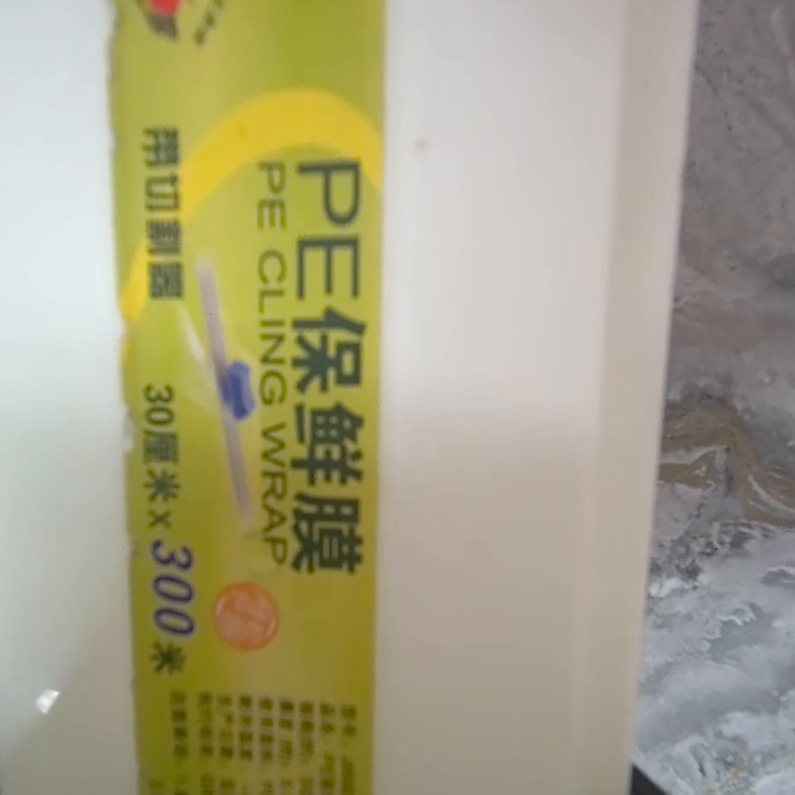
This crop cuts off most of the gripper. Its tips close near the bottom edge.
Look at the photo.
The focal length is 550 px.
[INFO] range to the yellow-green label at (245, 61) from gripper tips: 3.8 inches
